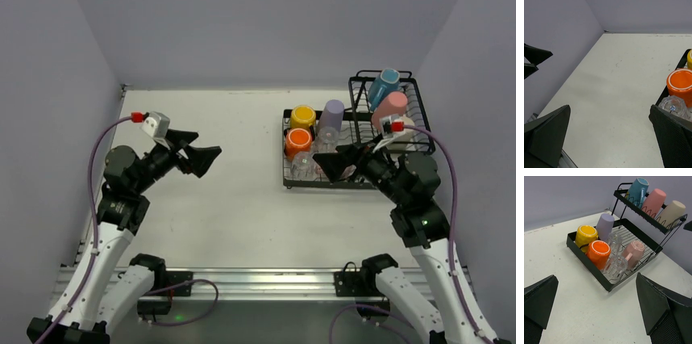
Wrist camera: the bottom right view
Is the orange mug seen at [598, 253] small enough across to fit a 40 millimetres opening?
No.
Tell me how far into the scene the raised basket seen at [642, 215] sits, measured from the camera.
It's about 490 millimetres away.
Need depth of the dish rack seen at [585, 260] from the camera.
It's 526 millimetres away.
